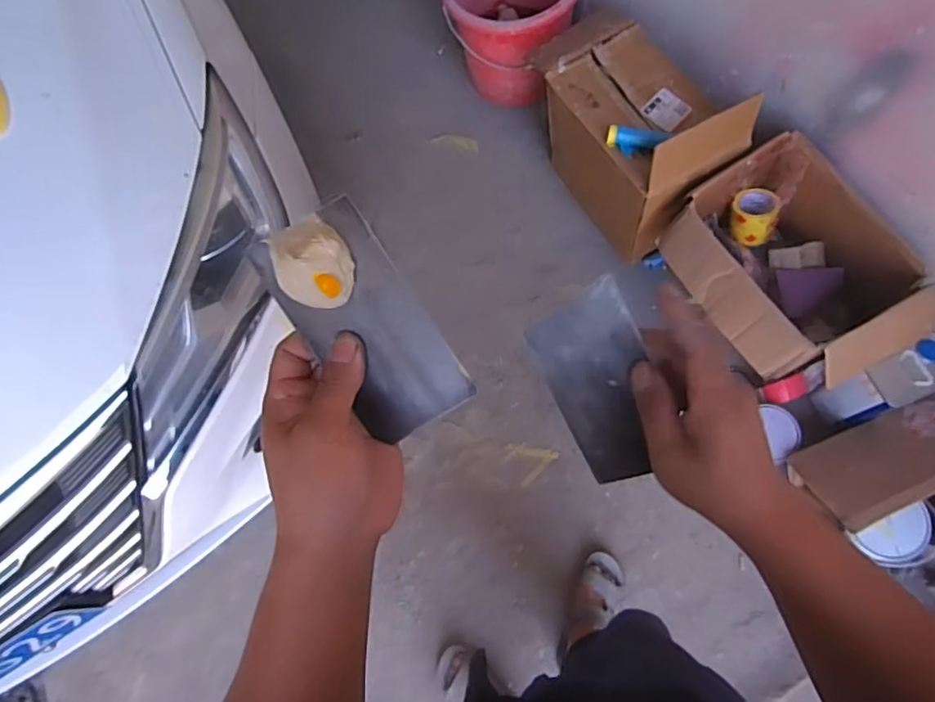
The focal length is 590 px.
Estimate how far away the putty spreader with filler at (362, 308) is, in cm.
32.4
